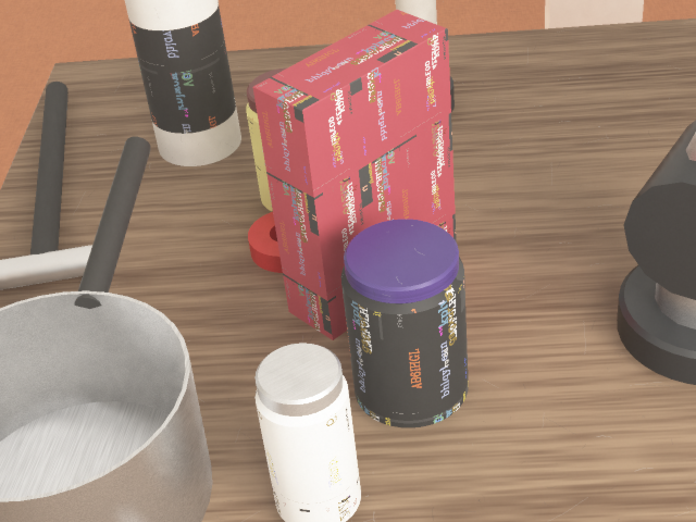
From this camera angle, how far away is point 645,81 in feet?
4.112

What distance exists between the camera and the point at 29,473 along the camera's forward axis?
2.907 ft

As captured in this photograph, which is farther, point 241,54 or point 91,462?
point 241,54

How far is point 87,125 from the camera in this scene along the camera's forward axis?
1284 millimetres

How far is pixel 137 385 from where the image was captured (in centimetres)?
92.0

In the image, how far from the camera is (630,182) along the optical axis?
43.85 inches

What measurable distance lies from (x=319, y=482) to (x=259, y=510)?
8.0cm

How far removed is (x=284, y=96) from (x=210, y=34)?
30.3cm

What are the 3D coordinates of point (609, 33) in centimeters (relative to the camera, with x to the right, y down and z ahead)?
(29.9, -26.1, 134.1)

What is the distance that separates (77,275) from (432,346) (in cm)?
38.5

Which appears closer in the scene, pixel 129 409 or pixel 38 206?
pixel 129 409

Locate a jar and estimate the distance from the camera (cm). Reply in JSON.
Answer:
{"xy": [308, 434], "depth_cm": 75.6}

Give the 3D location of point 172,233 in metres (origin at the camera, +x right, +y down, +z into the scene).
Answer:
(-0.167, -0.026, 1.115)

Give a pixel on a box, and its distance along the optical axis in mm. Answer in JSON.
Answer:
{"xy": [356, 151], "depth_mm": 897}

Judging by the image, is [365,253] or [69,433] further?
[69,433]

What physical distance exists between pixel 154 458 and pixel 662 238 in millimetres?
390

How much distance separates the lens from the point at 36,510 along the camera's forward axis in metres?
0.727

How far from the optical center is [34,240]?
1.086 metres

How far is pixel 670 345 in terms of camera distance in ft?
2.916

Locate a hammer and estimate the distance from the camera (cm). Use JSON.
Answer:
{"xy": [48, 208], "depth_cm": 112.3}
